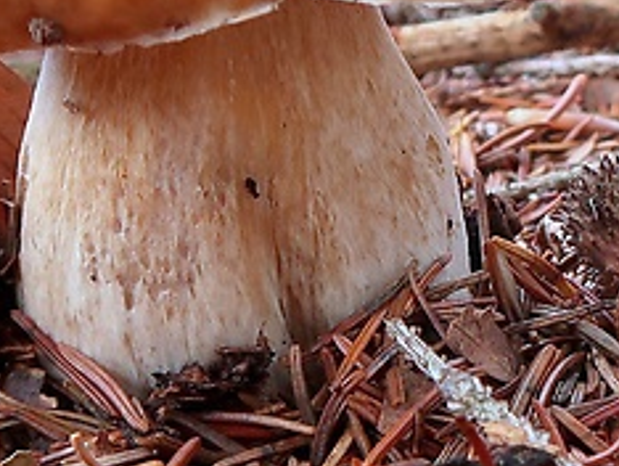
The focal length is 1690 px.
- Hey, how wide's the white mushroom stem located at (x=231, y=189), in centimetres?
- 4.7 centimetres
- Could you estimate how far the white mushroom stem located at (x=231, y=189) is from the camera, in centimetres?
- 18.0 centimetres
